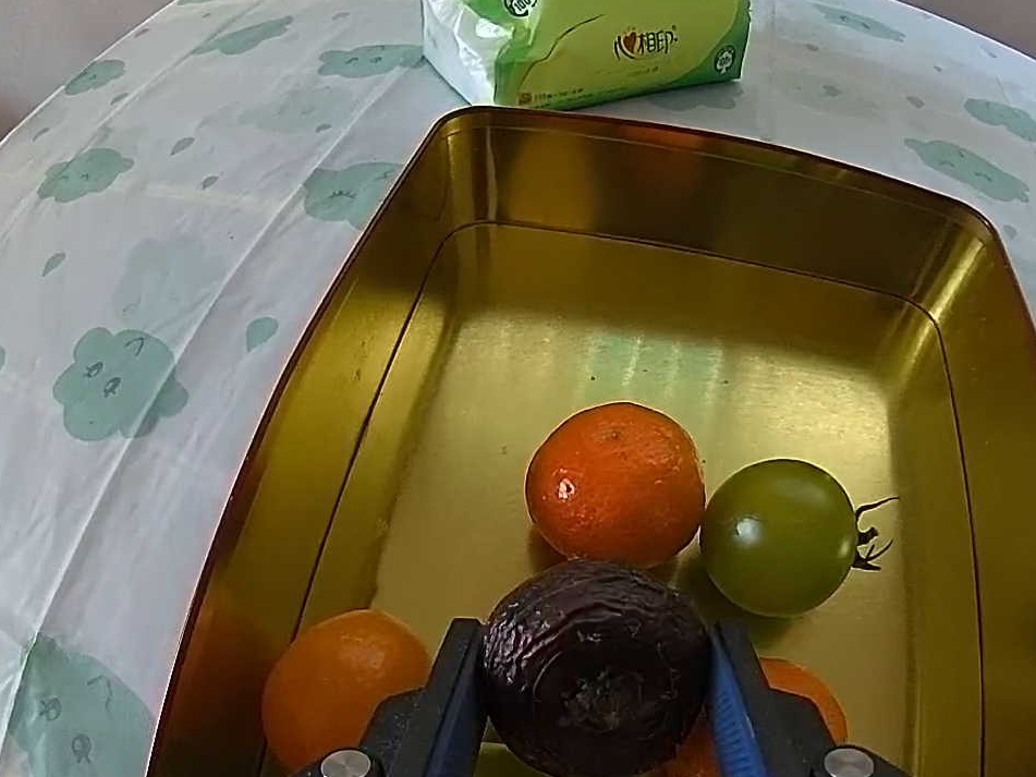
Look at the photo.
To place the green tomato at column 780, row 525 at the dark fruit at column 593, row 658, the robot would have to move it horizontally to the left in the image.
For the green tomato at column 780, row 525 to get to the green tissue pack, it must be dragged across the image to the left.
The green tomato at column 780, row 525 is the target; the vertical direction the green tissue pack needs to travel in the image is down.
